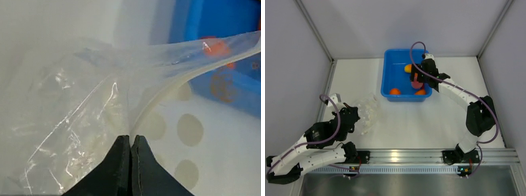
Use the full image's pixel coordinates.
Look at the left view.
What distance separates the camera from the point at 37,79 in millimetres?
397

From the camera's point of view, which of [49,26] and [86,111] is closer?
[86,111]

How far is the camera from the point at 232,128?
0.496 m

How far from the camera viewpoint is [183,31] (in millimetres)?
360

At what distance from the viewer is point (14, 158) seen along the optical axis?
14.07 inches

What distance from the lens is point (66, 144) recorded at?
373 millimetres

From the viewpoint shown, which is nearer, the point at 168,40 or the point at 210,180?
the point at 210,180

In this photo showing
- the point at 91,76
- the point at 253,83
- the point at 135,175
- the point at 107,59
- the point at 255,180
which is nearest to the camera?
the point at 135,175

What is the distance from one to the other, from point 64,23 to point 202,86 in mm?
221

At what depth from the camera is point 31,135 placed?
37.0cm

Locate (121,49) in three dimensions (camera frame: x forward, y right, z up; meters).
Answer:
(0.459, -0.014, 0.071)

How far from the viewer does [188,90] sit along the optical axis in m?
0.480

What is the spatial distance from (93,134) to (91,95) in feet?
0.166

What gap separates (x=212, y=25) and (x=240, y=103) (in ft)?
0.485

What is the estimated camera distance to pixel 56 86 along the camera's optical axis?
397 mm

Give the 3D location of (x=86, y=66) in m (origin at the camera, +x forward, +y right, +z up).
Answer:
(0.419, -0.060, 0.042)
